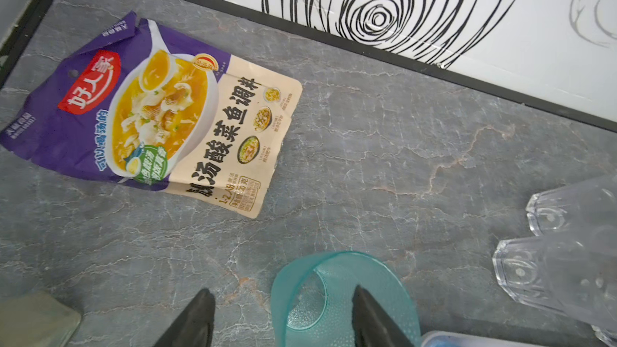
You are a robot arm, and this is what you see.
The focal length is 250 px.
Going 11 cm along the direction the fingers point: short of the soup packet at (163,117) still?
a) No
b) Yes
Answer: b)
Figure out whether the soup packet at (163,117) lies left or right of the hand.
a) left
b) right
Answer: a)
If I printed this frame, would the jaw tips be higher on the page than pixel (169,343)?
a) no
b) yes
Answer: b)
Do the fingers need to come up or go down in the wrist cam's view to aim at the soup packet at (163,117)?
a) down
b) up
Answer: b)
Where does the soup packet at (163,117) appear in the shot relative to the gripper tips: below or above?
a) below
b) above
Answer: b)
